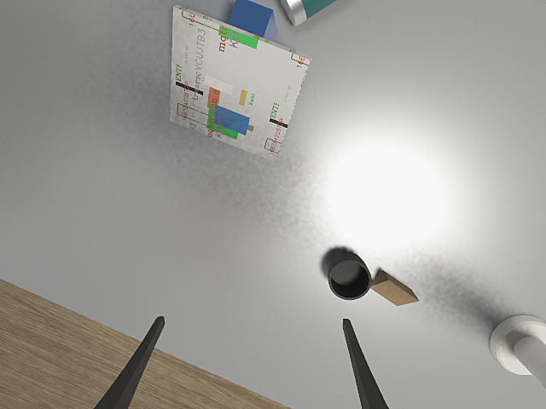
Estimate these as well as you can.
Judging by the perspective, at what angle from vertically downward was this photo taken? about 13 degrees
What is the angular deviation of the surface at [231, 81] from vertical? about 56 degrees
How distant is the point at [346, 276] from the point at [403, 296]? about 85 millimeters
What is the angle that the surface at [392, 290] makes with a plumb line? about 44 degrees
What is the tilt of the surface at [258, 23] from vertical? about 90 degrees
